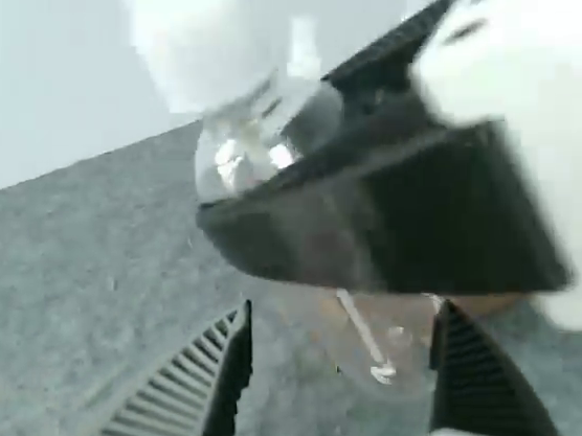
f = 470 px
From where the picture was taken, the surface at (x=62, y=416) is about twenty-four centimetres away.
Checking the surface at (x=193, y=305) against the surface at (x=535, y=327), the one with less depth is the surface at (x=535, y=327).
The surface at (x=94, y=379) lies at roughly twenty-five centimetres from the camera.
From the viewpoint of this photo, the surface at (x=399, y=78) is ten centimetres away.
